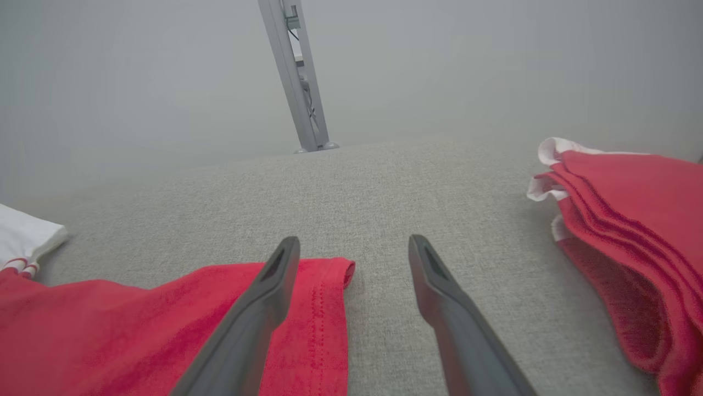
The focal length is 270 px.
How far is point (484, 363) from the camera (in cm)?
6.0
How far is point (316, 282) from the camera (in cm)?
14.8
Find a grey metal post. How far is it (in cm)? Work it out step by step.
Pixel: (293, 76)
Edges: (280, 78), (314, 69)
Apparent span = sqrt((314 - 280)^2 + (78 - 69)^2) = 35 px
Physical span: about 7.2 cm
Depth = focal length * physical span / apparent span = 270 * 7.2 / 35 = 55.5 cm
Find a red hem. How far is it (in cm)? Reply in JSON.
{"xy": [324, 308], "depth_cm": 13.9}
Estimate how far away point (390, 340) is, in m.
0.141
